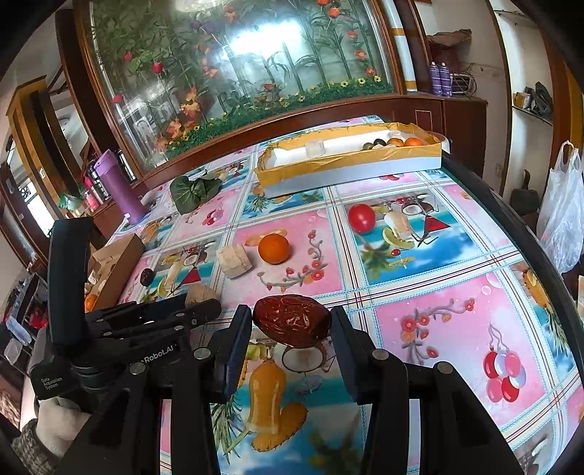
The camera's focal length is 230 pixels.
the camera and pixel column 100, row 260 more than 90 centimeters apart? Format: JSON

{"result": false}

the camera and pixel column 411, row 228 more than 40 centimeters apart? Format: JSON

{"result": false}

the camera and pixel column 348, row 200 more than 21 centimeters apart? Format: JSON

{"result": true}

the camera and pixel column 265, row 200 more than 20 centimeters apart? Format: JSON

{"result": true}

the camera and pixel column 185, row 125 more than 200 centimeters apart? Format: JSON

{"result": false}

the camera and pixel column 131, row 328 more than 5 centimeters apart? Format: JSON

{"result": true}

